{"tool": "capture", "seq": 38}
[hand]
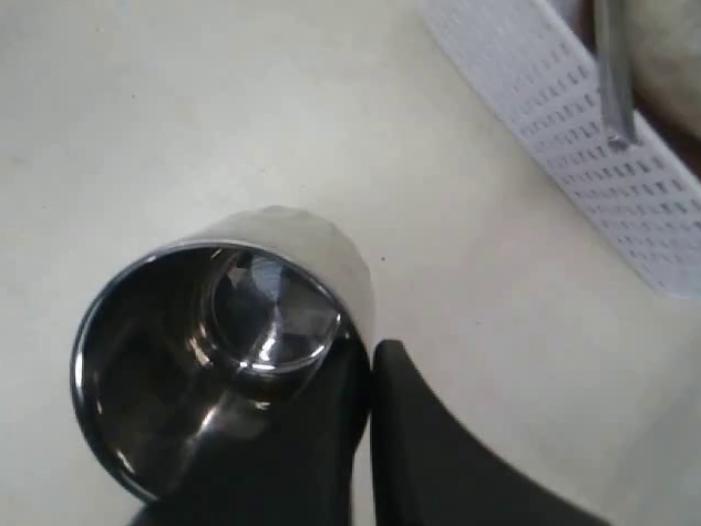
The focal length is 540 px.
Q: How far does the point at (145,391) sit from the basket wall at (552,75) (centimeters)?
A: about 17.2 cm
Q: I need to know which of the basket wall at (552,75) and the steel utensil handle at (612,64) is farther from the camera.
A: the basket wall
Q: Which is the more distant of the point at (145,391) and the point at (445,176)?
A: the point at (445,176)
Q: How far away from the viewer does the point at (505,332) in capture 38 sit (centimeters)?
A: about 25.8 cm
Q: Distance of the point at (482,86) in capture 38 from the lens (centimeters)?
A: about 25.0 cm
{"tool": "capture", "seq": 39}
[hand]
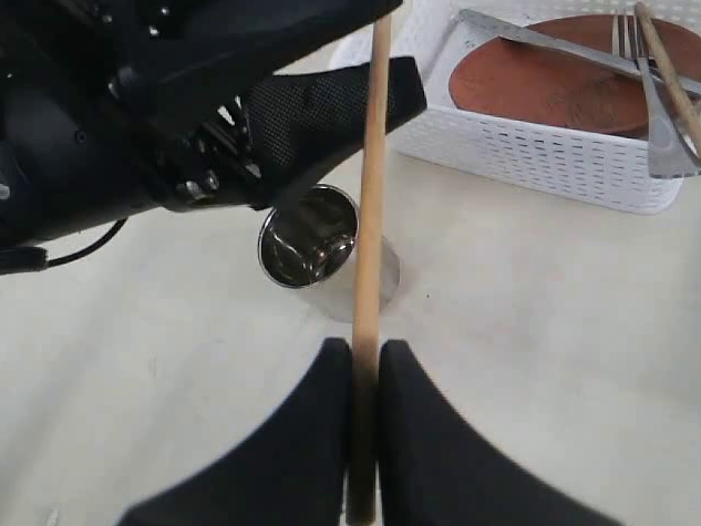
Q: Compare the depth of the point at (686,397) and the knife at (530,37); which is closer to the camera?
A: the point at (686,397)
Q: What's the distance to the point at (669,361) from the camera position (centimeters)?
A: about 29.0 cm
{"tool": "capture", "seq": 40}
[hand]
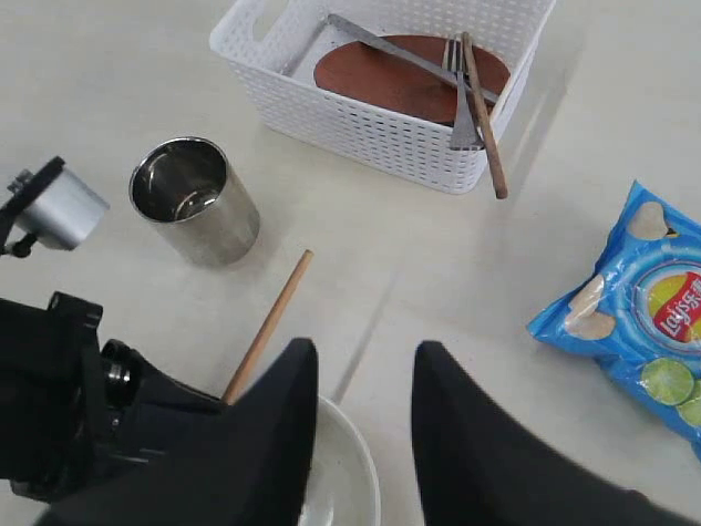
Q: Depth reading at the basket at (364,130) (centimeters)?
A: about 37.8 cm
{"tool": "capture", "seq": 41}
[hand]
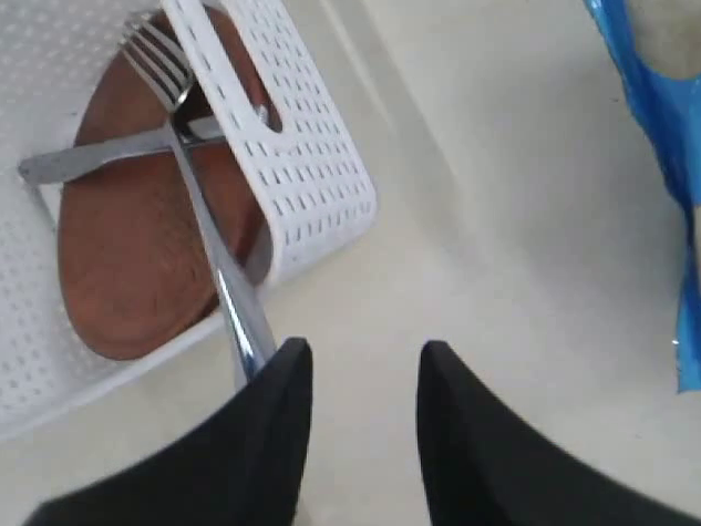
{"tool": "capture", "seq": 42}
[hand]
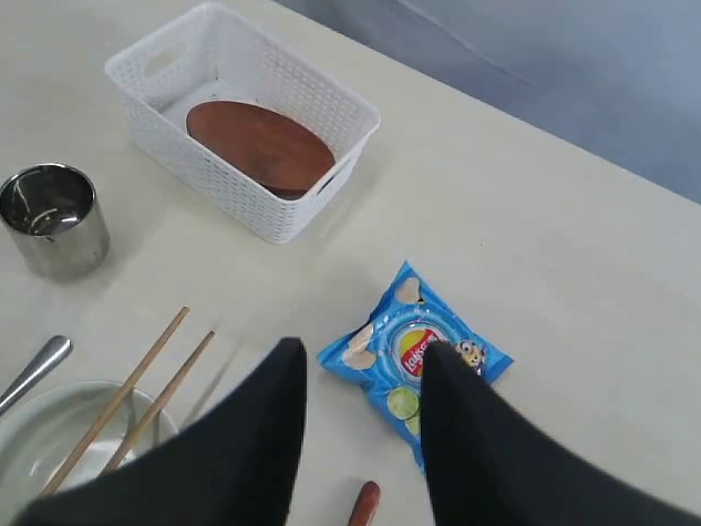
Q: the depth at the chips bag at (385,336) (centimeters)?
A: about 46.9 cm
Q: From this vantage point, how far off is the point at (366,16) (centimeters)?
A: about 77.2 cm
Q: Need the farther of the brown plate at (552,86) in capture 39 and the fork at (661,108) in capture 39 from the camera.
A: the brown plate
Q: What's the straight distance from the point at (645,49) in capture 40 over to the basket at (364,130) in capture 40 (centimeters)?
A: about 25.2 cm
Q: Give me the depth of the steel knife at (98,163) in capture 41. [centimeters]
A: about 24.6 cm
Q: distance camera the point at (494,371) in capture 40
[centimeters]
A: about 35.5 cm
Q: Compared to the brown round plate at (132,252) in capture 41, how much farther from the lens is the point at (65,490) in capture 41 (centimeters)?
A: about 14.3 cm
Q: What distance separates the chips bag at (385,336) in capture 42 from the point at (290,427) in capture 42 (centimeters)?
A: about 37.6 cm
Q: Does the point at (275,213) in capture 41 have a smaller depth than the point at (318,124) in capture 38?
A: yes
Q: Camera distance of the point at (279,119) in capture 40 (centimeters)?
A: about 43.1 cm
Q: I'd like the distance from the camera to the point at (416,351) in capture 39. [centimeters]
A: about 34.8 cm
